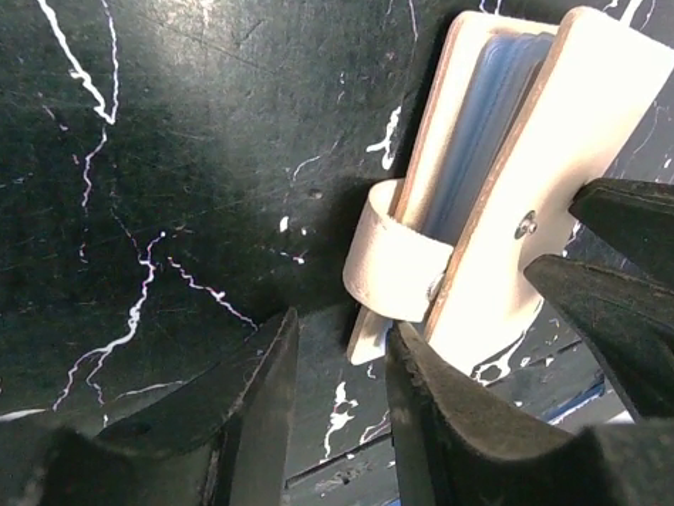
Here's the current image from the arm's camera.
The range from the camera to the surface at (374, 492) is 258 mm.
The distance of the surface at (137, 393) from the surface at (115, 209) is about 52 mm.
The distance between the lens and the surface at (137, 393) is 135 mm.
The 3D distance between the surface at (215, 280) and the surface at (178, 127) comes to 39 mm.
The surface at (215, 280) sits 127 mm from the camera.
The distance separating the surface at (374, 492) and the surface at (165, 316) is roughly 174 mm.
